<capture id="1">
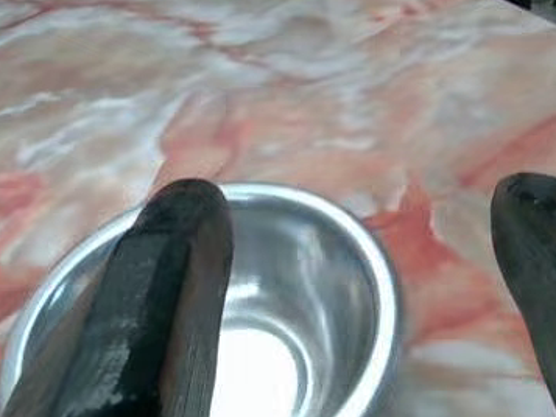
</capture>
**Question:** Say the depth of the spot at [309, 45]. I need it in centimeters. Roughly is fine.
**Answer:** 41 centimeters

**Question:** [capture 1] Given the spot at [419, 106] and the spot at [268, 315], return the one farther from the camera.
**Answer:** The spot at [419, 106]

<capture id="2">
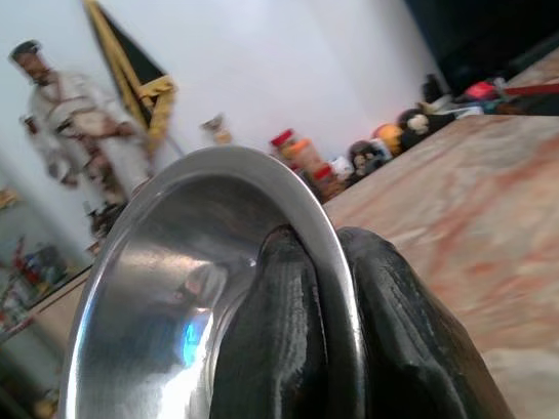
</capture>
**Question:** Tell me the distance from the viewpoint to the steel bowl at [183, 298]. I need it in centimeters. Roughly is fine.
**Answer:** 15 centimeters

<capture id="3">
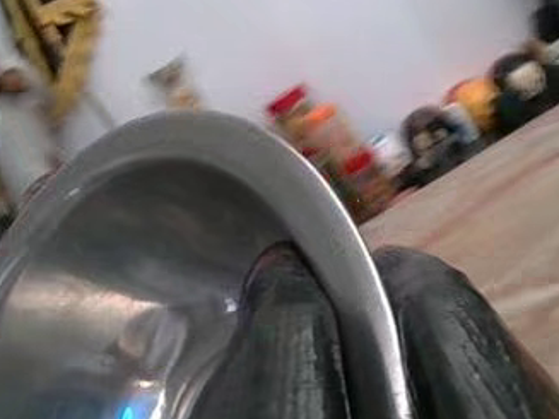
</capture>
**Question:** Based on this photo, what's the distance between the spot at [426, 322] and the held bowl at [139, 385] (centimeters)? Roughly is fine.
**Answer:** 9 centimeters

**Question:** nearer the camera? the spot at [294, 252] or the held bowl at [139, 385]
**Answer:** The spot at [294, 252]

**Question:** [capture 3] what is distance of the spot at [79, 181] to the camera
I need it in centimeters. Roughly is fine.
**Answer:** 13 centimeters

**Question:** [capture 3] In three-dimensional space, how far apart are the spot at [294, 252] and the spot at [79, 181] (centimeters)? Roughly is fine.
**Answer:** 6 centimeters

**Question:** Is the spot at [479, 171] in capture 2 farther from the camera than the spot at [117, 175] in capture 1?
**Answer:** Yep

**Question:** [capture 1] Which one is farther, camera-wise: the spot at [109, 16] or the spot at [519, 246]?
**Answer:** The spot at [109, 16]

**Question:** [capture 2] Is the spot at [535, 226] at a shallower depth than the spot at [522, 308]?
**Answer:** Nope

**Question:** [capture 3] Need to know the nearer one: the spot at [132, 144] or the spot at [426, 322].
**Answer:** The spot at [426, 322]

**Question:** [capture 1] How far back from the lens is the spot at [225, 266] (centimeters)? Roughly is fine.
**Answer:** 10 centimeters

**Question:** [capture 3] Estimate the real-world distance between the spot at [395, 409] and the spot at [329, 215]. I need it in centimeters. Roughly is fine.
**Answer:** 3 centimeters

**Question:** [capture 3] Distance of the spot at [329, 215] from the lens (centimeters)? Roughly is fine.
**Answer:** 8 centimeters

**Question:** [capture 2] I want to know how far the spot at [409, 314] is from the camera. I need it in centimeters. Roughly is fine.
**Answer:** 6 centimeters

